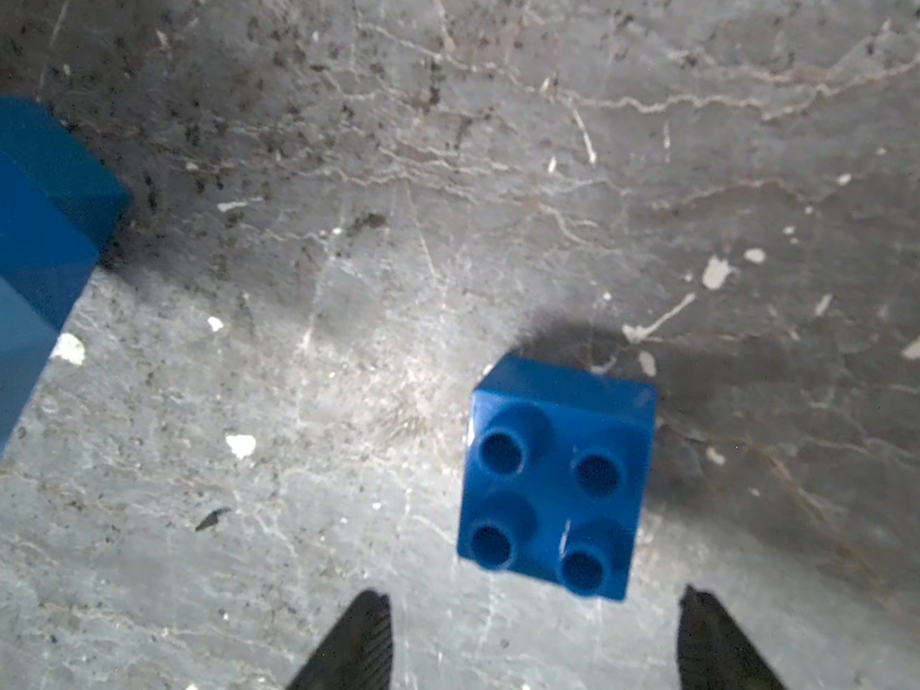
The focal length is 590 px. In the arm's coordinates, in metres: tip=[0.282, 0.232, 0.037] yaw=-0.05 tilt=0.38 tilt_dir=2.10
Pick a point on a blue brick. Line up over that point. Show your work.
Blue brick: at (564, 425)
Where the gripper would land: (554, 594)
Offset right in the image: about 0.002 m
Offset up in the image: about 0.028 m
Image right, in the arm's axes = (cos(yaw), sin(yaw)) = (cos(-0.05), sin(-0.05)) = (0.999, -0.050)
Image up, in the arm's axes = (-sin(yaw), cos(yaw)) = (0.050, 0.999)
Move = offset right * image right + offset up * image up = 0.002 * (0.999, -0.050) + 0.028 * (0.050, 0.999) = (0.003, 0.028) m
Target = tip + move = (0.282, 0.232) + (0.003, 0.028) = (0.285, 0.260) m
Distance to move = sqrt(0.003^2 + 0.028^2) = 0.028 m
Lined up to begin with (within 0.02 m)? 0.028 >= 0.02, so no
